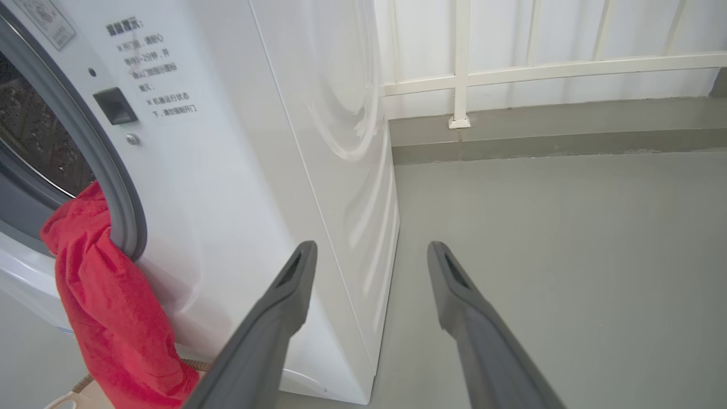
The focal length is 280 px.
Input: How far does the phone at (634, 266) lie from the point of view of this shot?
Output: I'd need a view that shows the phone, and this one doesn't.
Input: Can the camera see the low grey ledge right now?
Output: Yes.
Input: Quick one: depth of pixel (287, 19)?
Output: Roughly 0.198 m.
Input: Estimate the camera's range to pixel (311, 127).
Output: Roughly 0.240 m.
